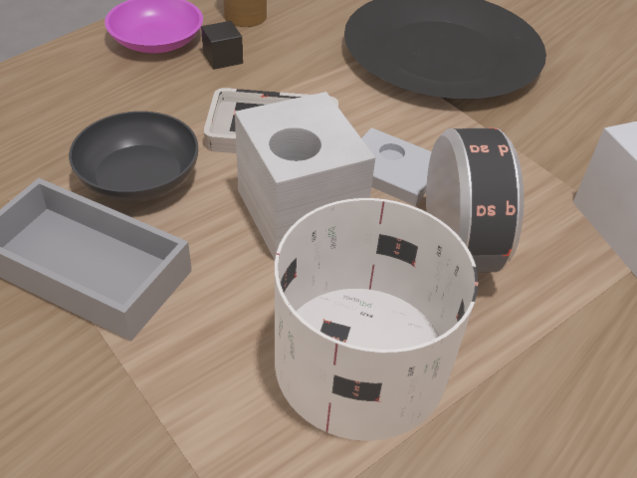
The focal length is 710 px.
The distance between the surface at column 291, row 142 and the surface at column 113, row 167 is 13.1cm.
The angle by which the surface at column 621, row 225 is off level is 90°.
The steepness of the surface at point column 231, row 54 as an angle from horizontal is 90°.
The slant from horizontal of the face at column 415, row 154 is 0°.
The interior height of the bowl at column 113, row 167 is 1.9cm.
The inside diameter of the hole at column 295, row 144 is 3.1cm.
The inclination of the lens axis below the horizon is 46°.
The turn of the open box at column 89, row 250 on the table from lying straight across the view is 27°.
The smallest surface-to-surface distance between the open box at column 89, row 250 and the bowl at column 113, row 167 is 1.1cm.
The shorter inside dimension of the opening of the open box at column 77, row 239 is 5.1cm.
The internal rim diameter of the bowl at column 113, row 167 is 7.9cm.
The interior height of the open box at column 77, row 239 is 2.2cm.
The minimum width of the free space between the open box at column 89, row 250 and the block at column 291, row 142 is 5.0cm.
